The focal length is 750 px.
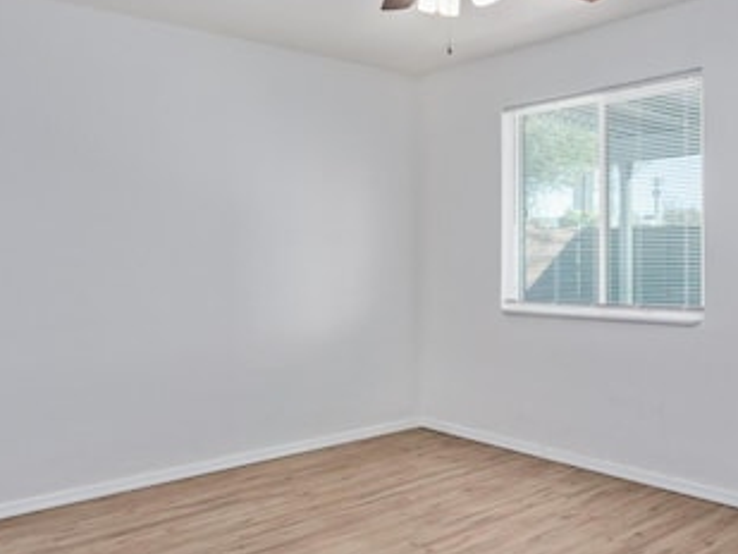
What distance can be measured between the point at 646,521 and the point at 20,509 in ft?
9.45

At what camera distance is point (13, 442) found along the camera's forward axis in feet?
12.9

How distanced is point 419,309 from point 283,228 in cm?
116

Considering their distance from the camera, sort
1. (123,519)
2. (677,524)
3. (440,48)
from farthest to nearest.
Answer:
(440,48), (123,519), (677,524)

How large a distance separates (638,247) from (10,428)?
3203 millimetres

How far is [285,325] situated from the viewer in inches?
185

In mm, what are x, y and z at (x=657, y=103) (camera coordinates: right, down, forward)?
(1541, -926, 3759)

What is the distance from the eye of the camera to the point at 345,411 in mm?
4943

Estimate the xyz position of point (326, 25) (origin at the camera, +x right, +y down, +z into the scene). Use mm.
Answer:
(-214, -1362, 4078)

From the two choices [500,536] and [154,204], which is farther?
[154,204]

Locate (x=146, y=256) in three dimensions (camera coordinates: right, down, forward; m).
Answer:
(-1.12, -0.12, 4.25)

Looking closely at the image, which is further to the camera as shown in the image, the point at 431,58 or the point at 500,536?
the point at 431,58

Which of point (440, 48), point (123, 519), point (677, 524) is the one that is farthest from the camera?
point (440, 48)

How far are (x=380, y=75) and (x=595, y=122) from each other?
61.6 inches

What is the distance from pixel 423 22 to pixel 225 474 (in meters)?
2.67

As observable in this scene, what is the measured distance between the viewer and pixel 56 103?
13.0 ft

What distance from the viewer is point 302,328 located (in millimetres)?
4754

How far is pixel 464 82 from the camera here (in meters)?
4.85

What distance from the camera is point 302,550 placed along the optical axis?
3232 mm

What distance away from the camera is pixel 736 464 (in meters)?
3.32

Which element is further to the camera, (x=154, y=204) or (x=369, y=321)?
(x=369, y=321)

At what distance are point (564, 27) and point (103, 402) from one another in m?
3.09

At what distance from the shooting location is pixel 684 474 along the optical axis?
11.7ft
